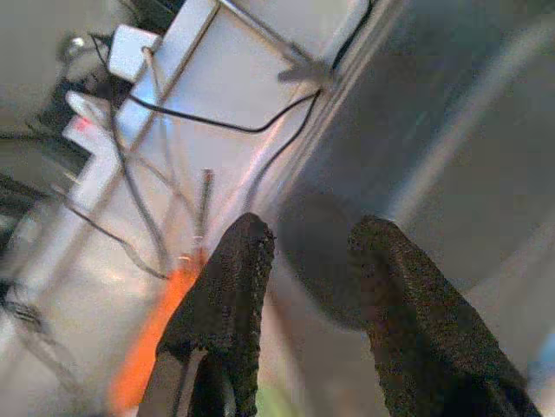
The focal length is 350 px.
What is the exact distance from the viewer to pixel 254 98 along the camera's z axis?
0.536m

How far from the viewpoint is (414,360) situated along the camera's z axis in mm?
64

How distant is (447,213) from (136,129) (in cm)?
43.1

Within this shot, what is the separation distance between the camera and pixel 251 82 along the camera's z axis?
0.529 m

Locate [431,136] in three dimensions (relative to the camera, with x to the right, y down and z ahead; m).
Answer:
(0.211, -0.103, 0.488)

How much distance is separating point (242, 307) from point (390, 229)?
4.4 centimetres

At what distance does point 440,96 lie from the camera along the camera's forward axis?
48.0 cm

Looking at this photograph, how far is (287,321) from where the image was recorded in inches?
10.67

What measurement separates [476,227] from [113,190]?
0.478 metres

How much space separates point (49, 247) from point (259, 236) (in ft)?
1.729

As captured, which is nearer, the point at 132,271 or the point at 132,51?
the point at 132,51

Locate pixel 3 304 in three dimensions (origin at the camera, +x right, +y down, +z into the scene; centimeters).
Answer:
(-39.5, 13.4, 49.9)

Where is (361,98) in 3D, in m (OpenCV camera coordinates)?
(0.108, -0.150, 0.470)

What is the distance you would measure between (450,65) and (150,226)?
483mm

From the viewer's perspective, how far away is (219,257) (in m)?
0.078

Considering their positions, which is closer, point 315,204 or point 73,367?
point 315,204

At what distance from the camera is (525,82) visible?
0.436 m

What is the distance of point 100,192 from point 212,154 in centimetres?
17.1

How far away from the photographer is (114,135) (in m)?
0.476

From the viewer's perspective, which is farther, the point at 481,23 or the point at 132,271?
the point at 132,271

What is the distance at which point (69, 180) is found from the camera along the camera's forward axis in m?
0.517
